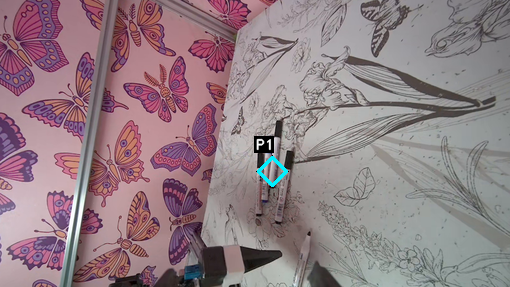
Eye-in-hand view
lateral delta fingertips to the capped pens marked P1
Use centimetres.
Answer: 6.5 centimeters to the right
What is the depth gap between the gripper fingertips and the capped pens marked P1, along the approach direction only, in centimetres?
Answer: 33.4 centimeters
